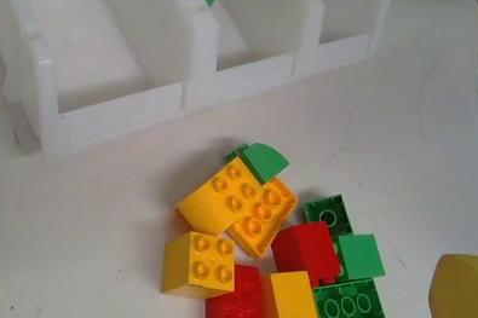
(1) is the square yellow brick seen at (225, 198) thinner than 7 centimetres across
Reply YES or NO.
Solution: YES
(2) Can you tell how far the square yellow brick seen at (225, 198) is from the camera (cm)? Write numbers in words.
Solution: Thirty-one centimetres
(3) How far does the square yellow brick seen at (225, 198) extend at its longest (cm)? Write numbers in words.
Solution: Six centimetres
